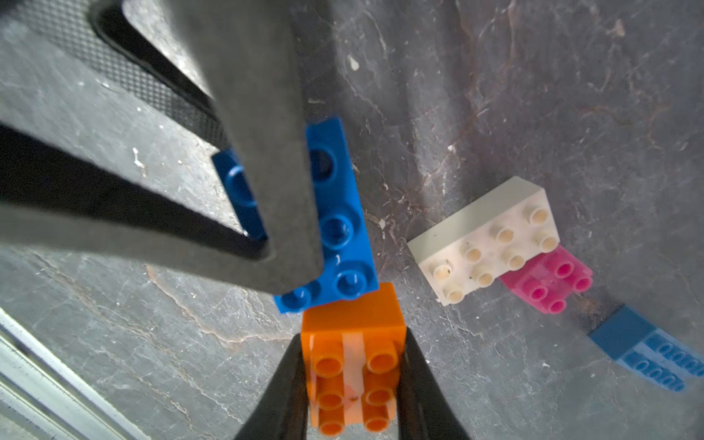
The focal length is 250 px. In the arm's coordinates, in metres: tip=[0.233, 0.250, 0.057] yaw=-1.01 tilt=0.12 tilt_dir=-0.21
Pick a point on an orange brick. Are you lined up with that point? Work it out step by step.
Orange brick: pixel (354, 365)
Where the gripper would land: (348, 353)
Error right in the picture ≈ 0.002 m
Error up in the picture ≈ 0.005 m (measured in the arm's xy plane; from this camera angle, the point appears below the landing spot)
Picture right, in the arm's axes = (cos(yaw), sin(yaw)) = (cos(-1.01), sin(-1.01)) = (0.532, -0.847)
Picture up, in the arm's axes = (-sin(yaw), cos(yaw)) = (0.847, 0.532)
Move = error right · picture right + error up · picture up = 0.002 · (0.532, -0.847) + 0.005 · (0.847, 0.532) = (0.005, 0.001) m
Target = tip + move = (0.233, 0.250) + (0.005, 0.001) = (0.238, 0.251) m
Length of the move = √(0.005² + 0.001²) = 0.005 m
Lined up (within 0.02 m)? 0.005 < 0.02, so yes
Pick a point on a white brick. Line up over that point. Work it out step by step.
White brick: pixel (488, 235)
Where the gripper would land: (348, 353)
Error right in the picture ≈ 0.070 m
Error up in the picture ≈ 0.029 m
Picture right, in the arm's axes = (cos(yaw), sin(yaw)) = (cos(-1.01), sin(-1.01)) = (0.532, -0.847)
Picture up, in the arm's axes = (-sin(yaw), cos(yaw)) = (0.847, 0.532)
Move = error right · picture right + error up · picture up = 0.070 · (0.532, -0.847) + 0.029 · (0.847, 0.532) = (0.062, -0.044) m
Target = tip + move = (0.233, 0.250) + (0.062, -0.044) = (0.295, 0.206) m
Length of the move = √(0.062² + (-0.044)²) = 0.076 m
Lined up to begin with (within 0.02 m)? 0.076 ≥ 0.02, so no
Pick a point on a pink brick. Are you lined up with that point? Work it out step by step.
Pink brick: pixel (548, 282)
Where the gripper would land: (348, 353)
Error right in the picture ≈ 0.111 m
Error up in the picture ≈ 0.001 m
Picture right, in the arm's axes = (cos(yaw), sin(yaw)) = (cos(-1.01), sin(-1.01)) = (0.532, -0.847)
Picture up, in the arm's axes = (-sin(yaw), cos(yaw)) = (0.847, 0.532)
Move = error right · picture right + error up · picture up = 0.111 · (0.532, -0.847) + 0.001 · (0.847, 0.532) = (0.060, -0.093) m
Target = tip + move = (0.233, 0.250) + (0.060, -0.093) = (0.293, 0.157) m
Length of the move = √(0.060² + (-0.093)²) = 0.111 m
Lined up (within 0.02 m)? 0.111 ≥ 0.02, so no
